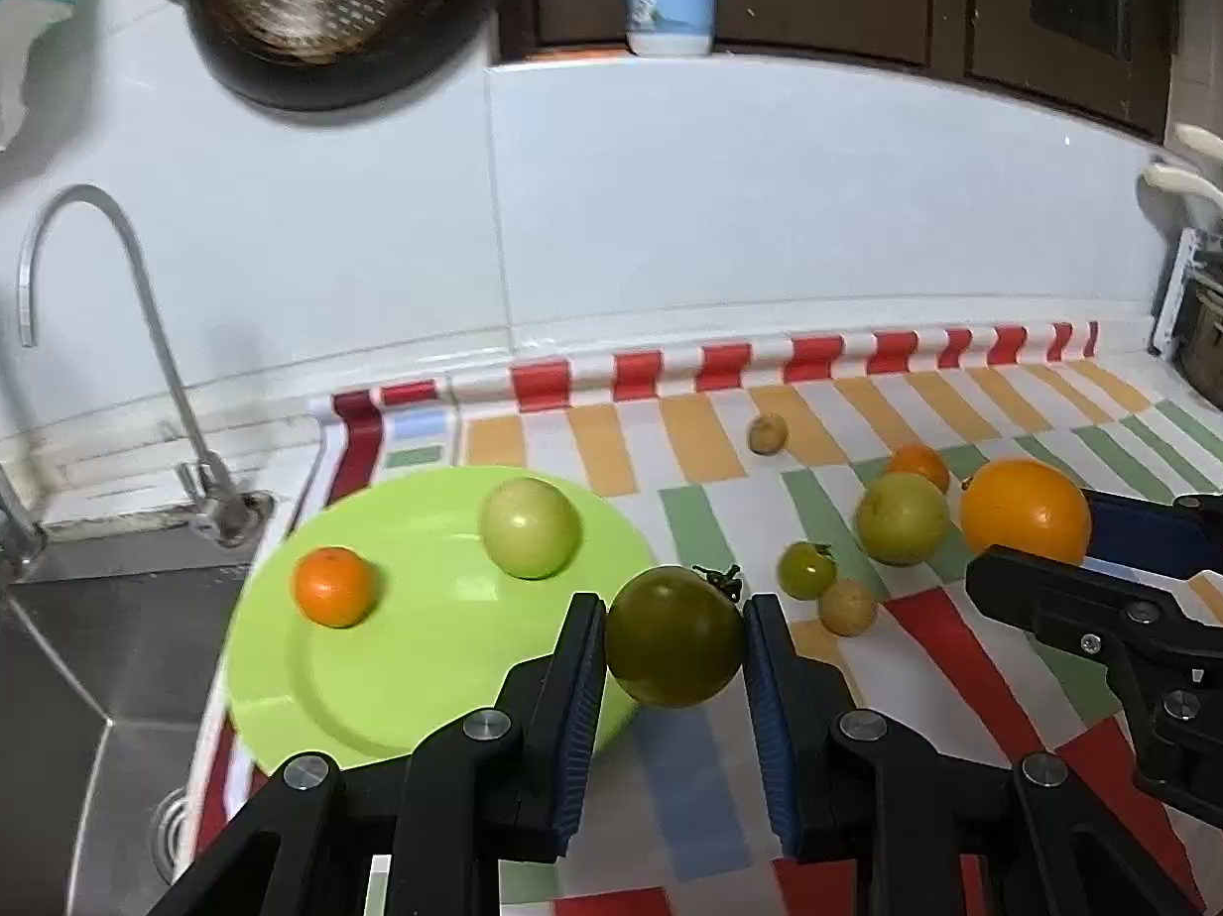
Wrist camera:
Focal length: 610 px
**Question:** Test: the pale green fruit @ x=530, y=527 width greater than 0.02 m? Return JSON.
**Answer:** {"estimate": true}

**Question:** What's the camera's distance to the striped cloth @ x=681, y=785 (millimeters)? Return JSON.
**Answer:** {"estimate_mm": 212}

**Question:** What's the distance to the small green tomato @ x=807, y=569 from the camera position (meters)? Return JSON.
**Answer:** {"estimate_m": 0.283}

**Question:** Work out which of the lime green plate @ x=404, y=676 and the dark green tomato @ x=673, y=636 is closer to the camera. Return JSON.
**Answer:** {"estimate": "dark green tomato"}

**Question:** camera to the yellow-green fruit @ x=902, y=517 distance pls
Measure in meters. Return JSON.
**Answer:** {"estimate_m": 0.291}

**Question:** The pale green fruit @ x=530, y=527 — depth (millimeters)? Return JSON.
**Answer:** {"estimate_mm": 278}

